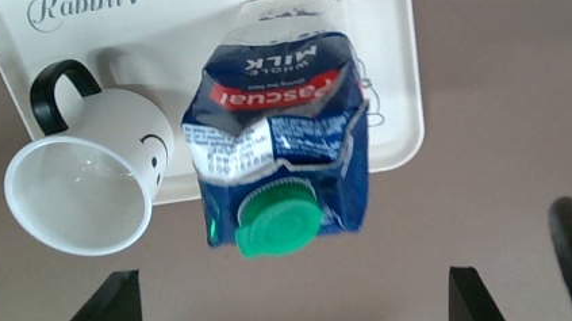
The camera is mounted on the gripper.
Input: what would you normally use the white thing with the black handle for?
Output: drinking hot or cold drinks
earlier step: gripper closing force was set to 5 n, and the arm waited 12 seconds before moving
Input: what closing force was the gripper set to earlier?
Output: 5 n
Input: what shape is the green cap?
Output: the green cap is round.
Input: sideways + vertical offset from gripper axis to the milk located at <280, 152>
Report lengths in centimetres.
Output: 0.7 centimeters left; 3.0 centimeters up
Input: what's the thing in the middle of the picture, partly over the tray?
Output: it's a blue carton of pascual whole milk.
